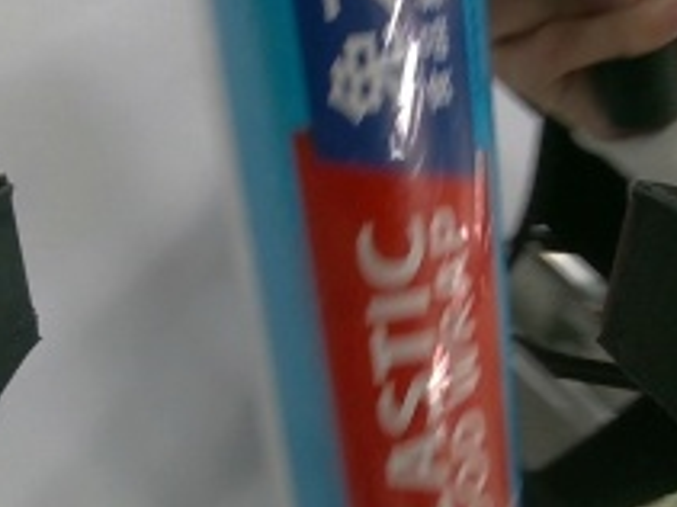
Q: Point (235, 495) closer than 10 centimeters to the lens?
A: No
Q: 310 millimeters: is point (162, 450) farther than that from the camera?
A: No
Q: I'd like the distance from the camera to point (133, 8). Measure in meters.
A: That's 0.337 meters.
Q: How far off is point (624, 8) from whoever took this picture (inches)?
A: The camera is 8.9 inches from point (624, 8).
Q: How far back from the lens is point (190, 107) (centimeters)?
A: I'd say 32.2 centimeters.
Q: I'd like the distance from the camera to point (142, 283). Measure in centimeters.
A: It's 25.5 centimeters away.
